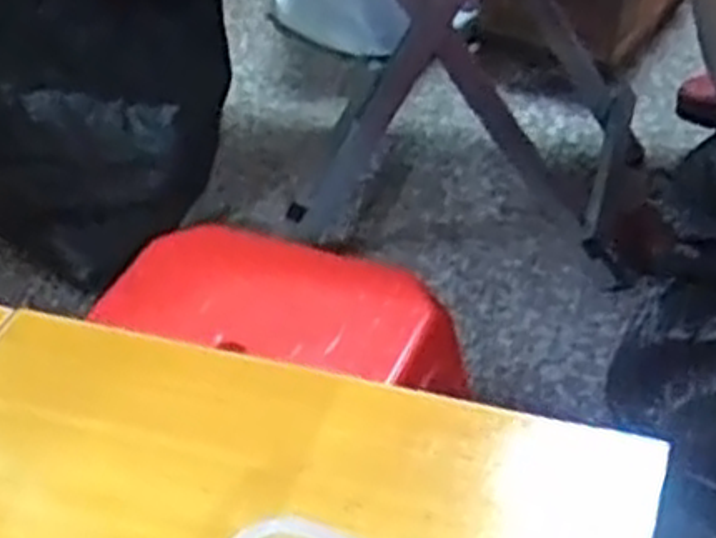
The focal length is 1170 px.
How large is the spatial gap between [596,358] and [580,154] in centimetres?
31.6

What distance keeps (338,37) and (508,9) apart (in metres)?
0.28

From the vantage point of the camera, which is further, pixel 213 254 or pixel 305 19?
pixel 305 19

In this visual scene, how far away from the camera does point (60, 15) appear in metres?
1.29

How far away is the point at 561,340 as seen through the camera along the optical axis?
3.890ft

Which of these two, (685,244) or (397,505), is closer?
(397,505)

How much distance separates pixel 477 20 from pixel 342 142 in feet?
0.83

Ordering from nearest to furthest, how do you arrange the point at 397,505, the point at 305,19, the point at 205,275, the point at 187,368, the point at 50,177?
the point at 397,505
the point at 187,368
the point at 205,275
the point at 50,177
the point at 305,19

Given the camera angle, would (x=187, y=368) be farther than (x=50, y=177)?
No

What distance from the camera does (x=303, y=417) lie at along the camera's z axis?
476 mm

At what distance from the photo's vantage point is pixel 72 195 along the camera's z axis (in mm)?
1296

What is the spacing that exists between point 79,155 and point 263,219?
21.8 cm

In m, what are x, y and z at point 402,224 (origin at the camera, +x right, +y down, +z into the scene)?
(0.049, -0.050, 1.308)

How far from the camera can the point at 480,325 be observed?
3.995 feet

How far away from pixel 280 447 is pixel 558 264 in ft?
2.81

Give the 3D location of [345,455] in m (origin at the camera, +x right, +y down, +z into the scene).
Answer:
(-0.004, 0.072, 0.463)

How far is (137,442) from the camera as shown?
18.81 inches

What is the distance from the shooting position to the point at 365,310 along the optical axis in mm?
864

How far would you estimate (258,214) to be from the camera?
4.512ft

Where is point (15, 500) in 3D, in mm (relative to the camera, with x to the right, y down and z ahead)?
(-128, 87, 462)

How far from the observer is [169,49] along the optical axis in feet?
4.33

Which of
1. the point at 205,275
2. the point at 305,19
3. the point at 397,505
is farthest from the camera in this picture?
the point at 305,19

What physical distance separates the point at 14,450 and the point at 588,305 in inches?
32.51
